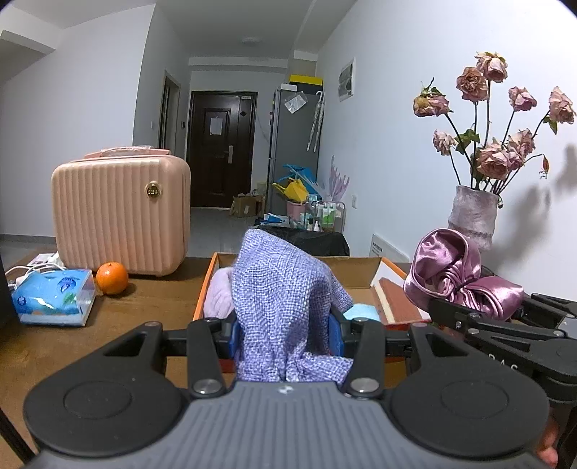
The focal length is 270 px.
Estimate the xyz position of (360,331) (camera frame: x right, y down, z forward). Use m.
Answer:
(0.031, 0.037, 0.106)

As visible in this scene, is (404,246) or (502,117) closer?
(502,117)

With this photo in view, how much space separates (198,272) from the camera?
0.54 m

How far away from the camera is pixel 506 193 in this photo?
0.62 meters

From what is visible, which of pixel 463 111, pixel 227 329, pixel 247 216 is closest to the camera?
pixel 227 329

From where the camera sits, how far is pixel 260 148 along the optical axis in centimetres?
458.7

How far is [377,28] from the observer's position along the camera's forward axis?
137.3 cm

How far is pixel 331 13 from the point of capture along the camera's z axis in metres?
1.97

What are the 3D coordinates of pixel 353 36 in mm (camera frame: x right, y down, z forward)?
(582, -1800, 1811)

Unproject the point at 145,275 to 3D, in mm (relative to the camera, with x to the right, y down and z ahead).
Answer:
(-292, 69, 502)

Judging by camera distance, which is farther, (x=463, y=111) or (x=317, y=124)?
(x=317, y=124)

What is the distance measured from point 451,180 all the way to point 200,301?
1032 mm

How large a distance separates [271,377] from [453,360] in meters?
0.07

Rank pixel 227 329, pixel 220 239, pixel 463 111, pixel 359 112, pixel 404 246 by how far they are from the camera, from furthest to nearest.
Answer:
pixel 220 239 > pixel 359 112 > pixel 404 246 > pixel 463 111 > pixel 227 329

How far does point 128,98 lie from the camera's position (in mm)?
2070

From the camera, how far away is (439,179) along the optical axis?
3.292 feet

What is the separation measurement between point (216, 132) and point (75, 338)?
4.68 m

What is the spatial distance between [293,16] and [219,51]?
1.70m

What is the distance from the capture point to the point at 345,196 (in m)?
2.13

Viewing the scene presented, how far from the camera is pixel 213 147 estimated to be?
4446 mm

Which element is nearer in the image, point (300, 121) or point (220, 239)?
point (300, 121)

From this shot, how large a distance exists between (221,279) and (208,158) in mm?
4636

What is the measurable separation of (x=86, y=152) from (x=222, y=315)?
294.0 cm
